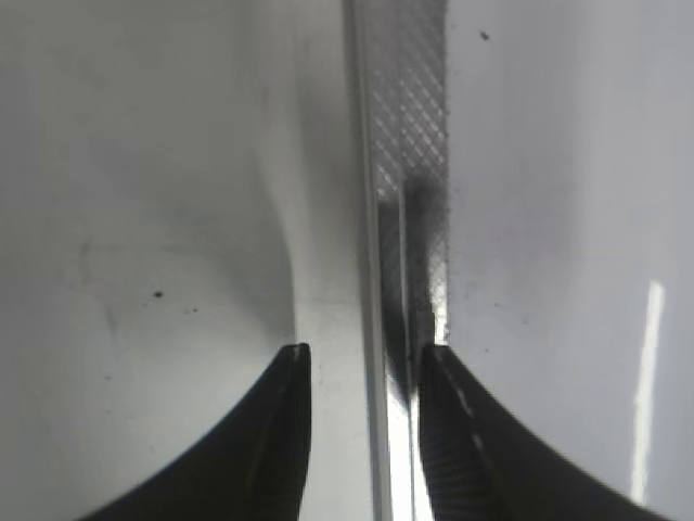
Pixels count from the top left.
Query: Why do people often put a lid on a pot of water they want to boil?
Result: A lid keeps heat in, so the water boils sooner.
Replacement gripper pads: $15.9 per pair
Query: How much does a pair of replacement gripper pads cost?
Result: A pair of replacement gripper pads costs $15.9.
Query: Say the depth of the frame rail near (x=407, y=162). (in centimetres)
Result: 10.8
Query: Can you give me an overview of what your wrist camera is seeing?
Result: I see a close, slightly blurry view of a pale grey surface with a long metallic strip running from the top of the view to the bottom. Two dark gripper fingers reach in from the lower edge, one on either side of the strip. There are a few dark specks on the surface and a bright streak toward the right.
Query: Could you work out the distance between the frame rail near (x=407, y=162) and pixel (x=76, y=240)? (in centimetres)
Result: 7.1
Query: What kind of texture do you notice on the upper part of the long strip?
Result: It has a fine, crosshatched texture.
